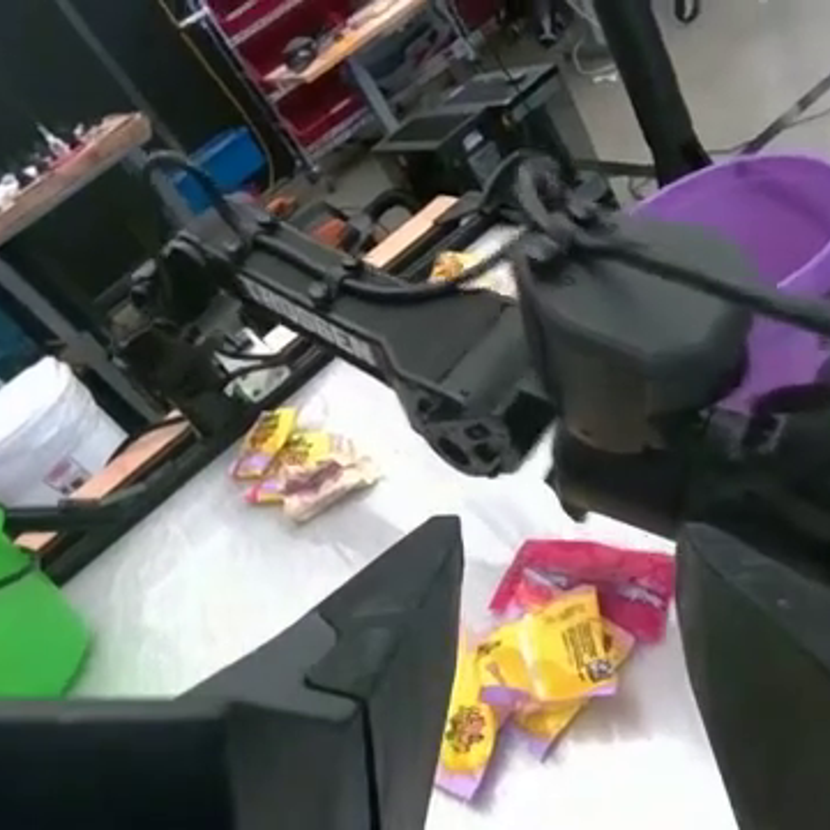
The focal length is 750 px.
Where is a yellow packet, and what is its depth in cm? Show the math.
Location: (273, 429)
Edge pixels: (239, 477), (287, 409)
Size in the image = √((287 - 239)² + (477 - 409)²) = 83 px
Physical size ≈ 7.6 cm
Distance from the camera = focal length × physical size / size in the image = 750 × 7.6 / 83 = 68.7 cm
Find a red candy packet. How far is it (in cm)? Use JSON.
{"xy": [554, 566], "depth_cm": 44.0}
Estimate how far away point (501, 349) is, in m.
0.32
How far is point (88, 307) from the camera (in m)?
2.69
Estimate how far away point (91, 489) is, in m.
0.83
